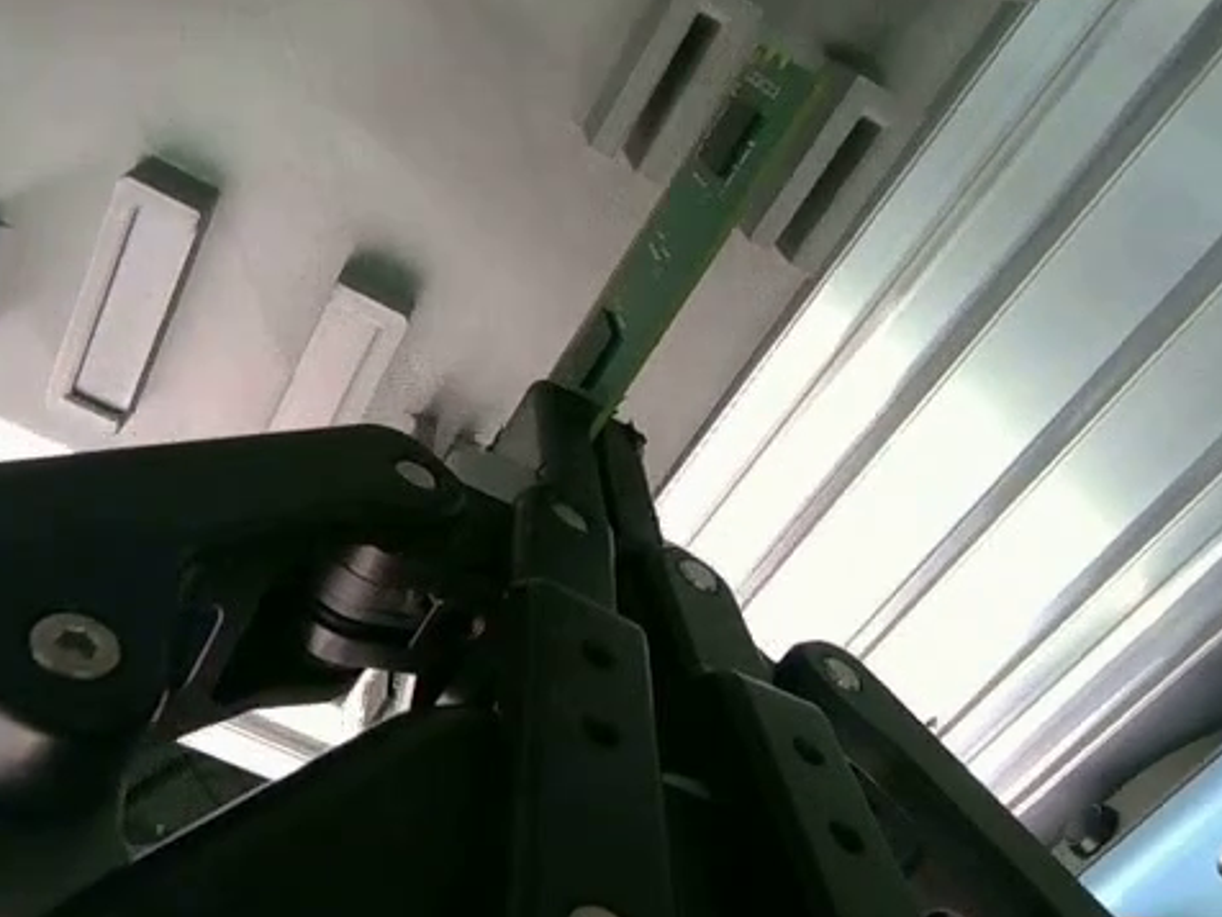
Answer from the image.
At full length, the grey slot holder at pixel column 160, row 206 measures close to 0.059 m.
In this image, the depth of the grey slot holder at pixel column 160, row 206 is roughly 0.207 m.
